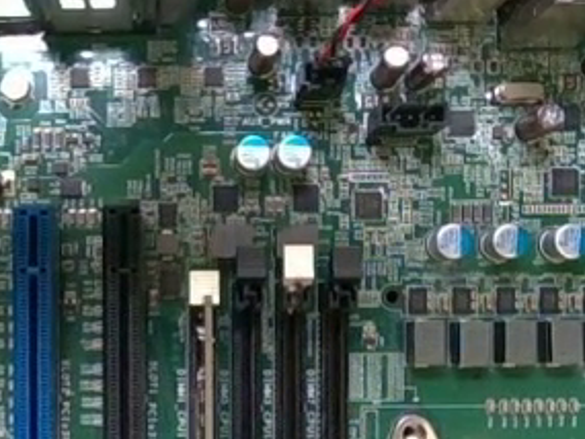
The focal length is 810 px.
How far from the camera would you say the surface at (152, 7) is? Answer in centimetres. 19.0 cm
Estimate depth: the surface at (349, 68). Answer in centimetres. 20.3 cm
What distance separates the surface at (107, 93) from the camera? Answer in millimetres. 194 mm
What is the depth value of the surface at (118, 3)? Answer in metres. 0.181 m
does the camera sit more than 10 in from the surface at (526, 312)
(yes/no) No
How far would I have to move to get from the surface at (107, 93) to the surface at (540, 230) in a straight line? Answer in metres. 0.108 m
